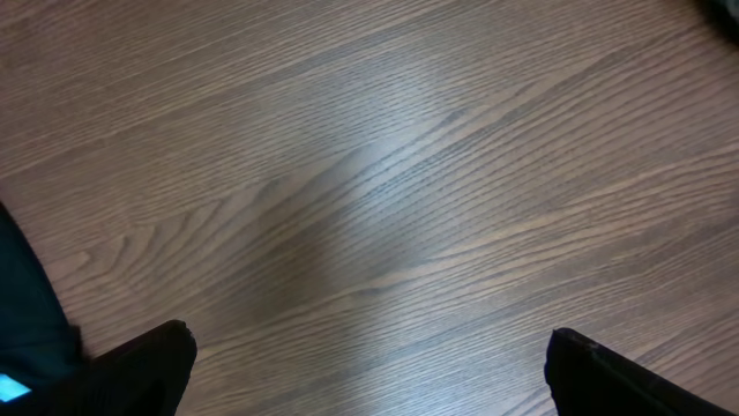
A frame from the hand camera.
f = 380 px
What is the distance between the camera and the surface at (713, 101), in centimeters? 36.1 cm
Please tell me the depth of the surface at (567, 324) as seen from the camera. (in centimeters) 36.7 cm
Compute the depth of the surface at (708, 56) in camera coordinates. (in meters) 0.359 m
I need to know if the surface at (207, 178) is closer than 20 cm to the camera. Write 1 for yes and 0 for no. 0
